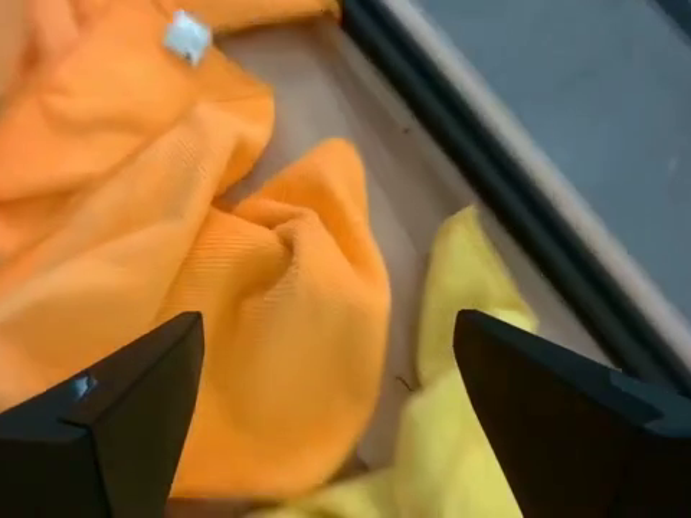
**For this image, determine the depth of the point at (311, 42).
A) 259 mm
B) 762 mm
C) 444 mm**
A

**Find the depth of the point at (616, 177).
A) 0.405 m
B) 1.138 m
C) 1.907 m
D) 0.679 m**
B

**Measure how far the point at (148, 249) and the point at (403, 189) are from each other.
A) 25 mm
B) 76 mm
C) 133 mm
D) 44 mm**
C

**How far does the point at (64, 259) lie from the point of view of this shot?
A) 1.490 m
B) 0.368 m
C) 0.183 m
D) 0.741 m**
C

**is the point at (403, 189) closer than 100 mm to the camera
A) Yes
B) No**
B

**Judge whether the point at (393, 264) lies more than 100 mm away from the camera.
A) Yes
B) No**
A

